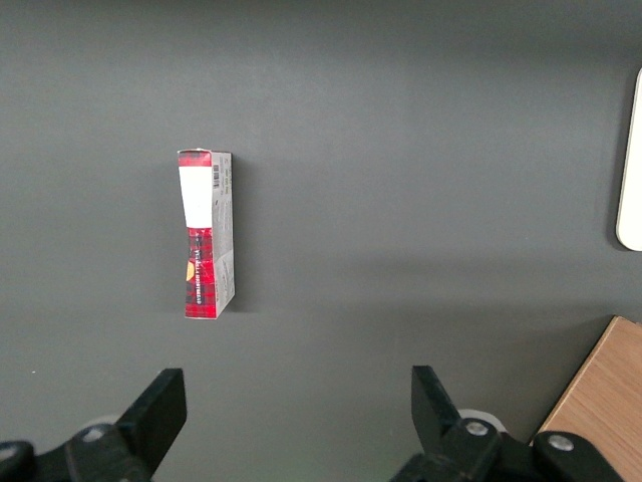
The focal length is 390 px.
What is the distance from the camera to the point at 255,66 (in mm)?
499

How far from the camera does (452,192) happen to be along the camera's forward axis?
0.53 m

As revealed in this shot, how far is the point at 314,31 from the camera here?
49.1cm

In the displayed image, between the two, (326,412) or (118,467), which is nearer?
(118,467)

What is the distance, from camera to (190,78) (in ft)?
1.65

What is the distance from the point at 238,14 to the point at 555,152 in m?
0.45

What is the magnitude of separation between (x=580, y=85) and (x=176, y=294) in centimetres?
62.5

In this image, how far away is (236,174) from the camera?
20.73 inches

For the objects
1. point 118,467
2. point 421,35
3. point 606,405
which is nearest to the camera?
point 118,467

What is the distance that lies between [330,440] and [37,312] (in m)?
0.48

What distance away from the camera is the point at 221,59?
497 millimetres

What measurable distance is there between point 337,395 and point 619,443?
1.242 ft

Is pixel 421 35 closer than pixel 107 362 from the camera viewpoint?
Yes

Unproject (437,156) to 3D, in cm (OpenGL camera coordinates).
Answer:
(15.3, 12.1, -52.3)

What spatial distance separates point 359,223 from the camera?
0.54m

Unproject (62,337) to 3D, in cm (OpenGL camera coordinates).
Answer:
(-39.1, -13.7, -57.9)

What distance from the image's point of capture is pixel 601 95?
50.7 centimetres

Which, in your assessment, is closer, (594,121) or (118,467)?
(118,467)

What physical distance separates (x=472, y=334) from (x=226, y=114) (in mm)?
471

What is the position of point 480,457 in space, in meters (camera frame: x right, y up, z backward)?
(0.035, -0.047, -0.086)

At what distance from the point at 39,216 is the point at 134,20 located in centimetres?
29.4

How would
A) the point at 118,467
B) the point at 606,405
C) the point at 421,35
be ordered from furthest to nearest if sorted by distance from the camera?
1. the point at 606,405
2. the point at 421,35
3. the point at 118,467

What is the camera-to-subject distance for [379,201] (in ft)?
1.76
